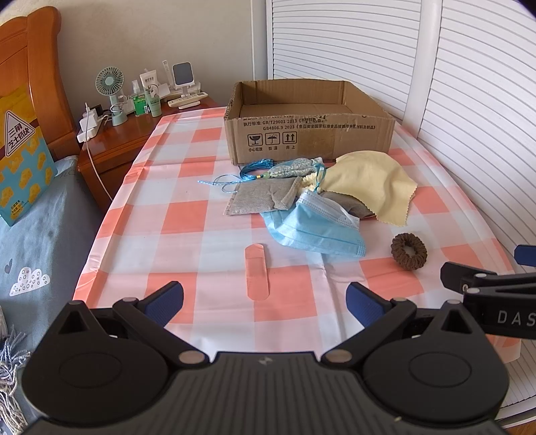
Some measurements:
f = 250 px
Question: In the image, is the plaster down or up with respect to the yellow cloth seen at 372,184?
(A) up (B) down
Answer: (B) down

Question: The grey pouch stays put; if you carried the yellow cloth seen at 372,184 there, would you move it right or left across the image?
(A) left (B) right
Answer: (A) left

Question: Is the plaster narrower than 4 cm or not?
(A) Yes (B) No
Answer: (A) Yes

